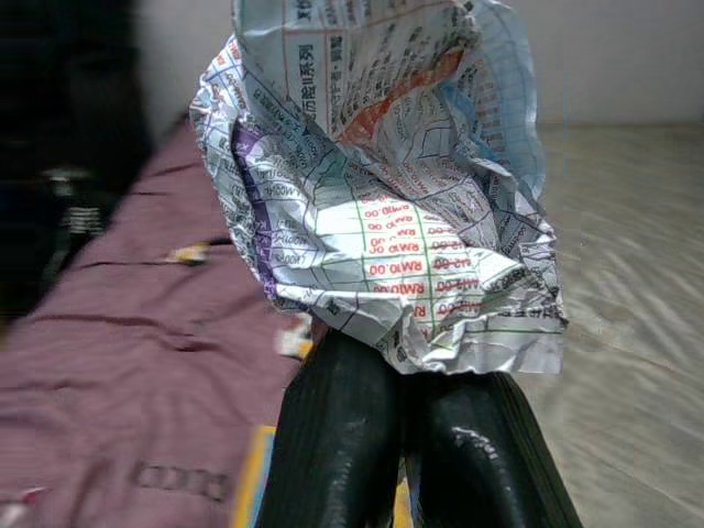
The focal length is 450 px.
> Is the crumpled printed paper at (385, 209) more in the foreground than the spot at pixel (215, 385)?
Yes.
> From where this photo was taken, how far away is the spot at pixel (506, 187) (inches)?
~3.7 inches.
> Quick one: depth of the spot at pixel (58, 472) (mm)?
~444 millimeters.
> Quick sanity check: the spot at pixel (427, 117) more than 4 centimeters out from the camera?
Yes.
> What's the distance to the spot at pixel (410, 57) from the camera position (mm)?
~86 millimeters.
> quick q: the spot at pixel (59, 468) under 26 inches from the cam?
Yes.
